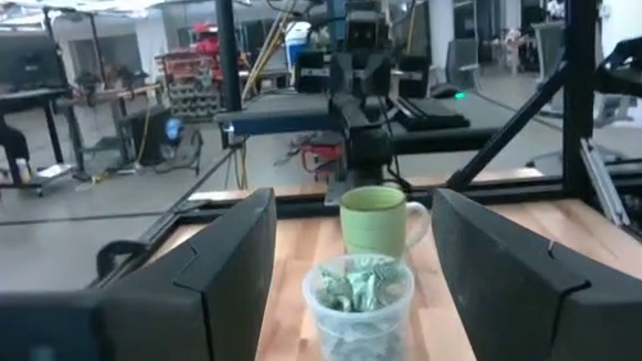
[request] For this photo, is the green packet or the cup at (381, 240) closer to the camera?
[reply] green packet
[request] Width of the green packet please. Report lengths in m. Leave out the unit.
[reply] 0.067
